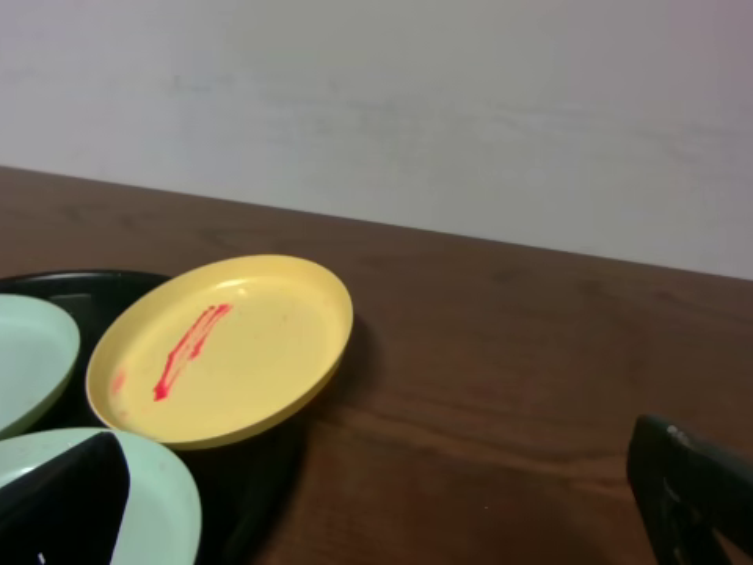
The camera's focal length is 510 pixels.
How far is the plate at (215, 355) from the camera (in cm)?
33.3
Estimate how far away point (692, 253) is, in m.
0.556
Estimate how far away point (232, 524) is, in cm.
26.8
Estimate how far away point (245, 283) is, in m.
0.419
